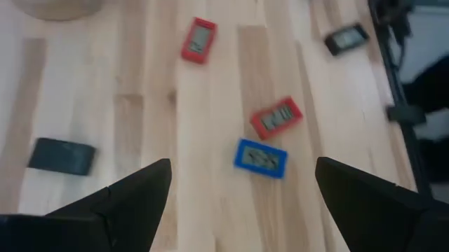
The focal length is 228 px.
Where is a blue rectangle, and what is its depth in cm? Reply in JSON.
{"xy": [261, 157], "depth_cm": 28.6}
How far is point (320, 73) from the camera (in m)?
0.344
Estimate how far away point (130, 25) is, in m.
0.331
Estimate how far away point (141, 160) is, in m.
0.283
